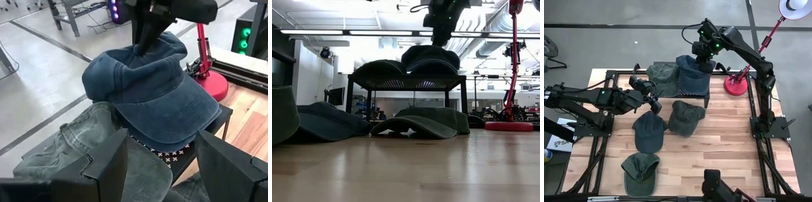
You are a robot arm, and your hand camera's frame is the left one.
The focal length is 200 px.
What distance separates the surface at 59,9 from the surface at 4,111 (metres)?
Straight line: 2.305 metres.
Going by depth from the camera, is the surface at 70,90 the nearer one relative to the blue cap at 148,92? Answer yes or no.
No
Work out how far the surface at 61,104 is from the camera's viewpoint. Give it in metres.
It's about 2.011 metres away.
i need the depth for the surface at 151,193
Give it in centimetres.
Estimated at 24.4 centimetres.
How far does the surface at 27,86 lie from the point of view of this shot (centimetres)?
Around 236.2 centimetres.
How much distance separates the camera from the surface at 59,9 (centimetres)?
Looks like 363.6 centimetres.
